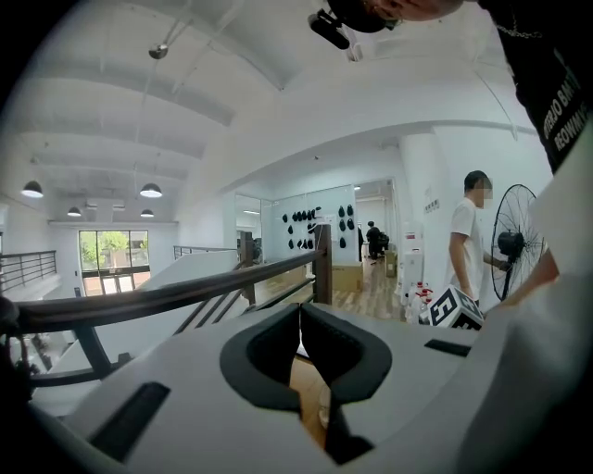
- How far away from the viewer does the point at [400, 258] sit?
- 2.36 metres.
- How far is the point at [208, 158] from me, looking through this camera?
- 2.85 metres.
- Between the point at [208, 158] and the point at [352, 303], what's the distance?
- 4.45 metres.
